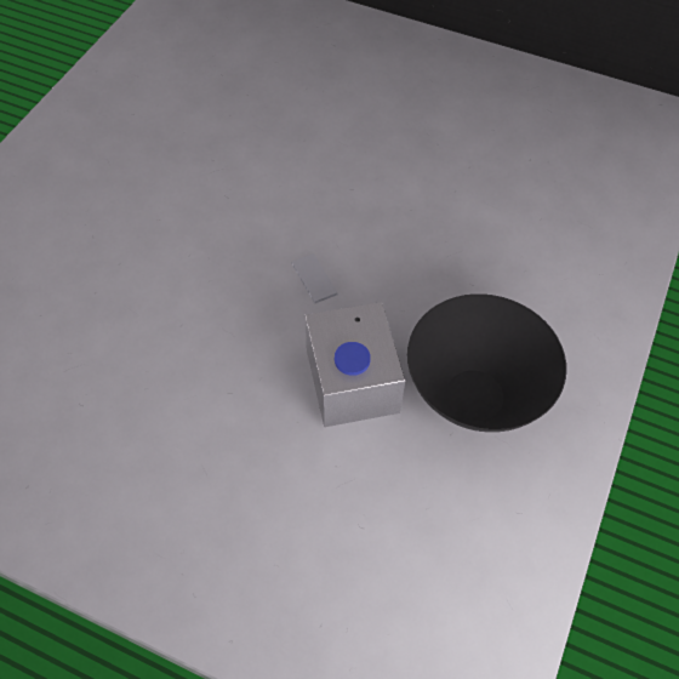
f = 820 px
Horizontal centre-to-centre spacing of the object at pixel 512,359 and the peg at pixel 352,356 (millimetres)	145
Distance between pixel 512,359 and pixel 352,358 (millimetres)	196
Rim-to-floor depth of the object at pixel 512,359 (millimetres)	82
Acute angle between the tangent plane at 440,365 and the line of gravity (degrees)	37
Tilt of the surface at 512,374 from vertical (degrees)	38
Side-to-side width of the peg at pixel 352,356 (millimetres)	39
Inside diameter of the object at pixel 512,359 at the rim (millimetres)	169
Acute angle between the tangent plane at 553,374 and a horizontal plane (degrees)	63
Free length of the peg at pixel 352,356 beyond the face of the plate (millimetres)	6
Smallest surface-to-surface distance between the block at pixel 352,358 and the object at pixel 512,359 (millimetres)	8
